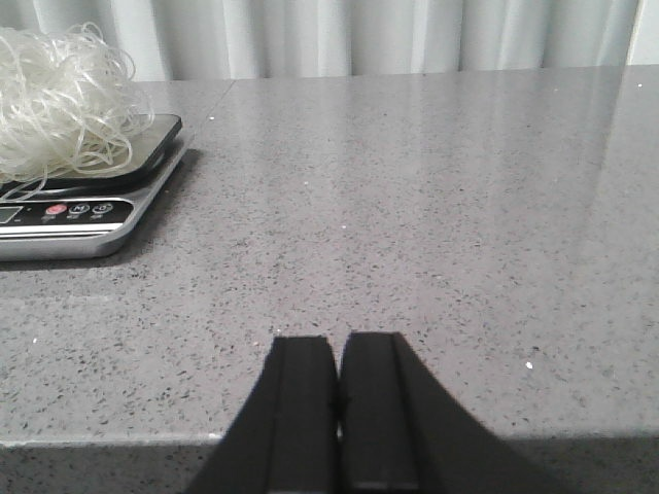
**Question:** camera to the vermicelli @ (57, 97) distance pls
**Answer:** 13.1 inches.

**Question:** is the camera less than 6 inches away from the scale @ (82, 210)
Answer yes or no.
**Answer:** No.

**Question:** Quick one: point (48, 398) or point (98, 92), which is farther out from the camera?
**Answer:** Point (98, 92).

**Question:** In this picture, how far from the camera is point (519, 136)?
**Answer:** 19.4 inches.

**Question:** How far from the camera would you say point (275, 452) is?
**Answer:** 2.8 inches.

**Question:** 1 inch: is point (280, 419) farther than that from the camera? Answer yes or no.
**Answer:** Yes.

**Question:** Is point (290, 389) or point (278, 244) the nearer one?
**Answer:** Point (290, 389).

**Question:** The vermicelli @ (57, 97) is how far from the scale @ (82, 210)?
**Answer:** 3.0 inches.

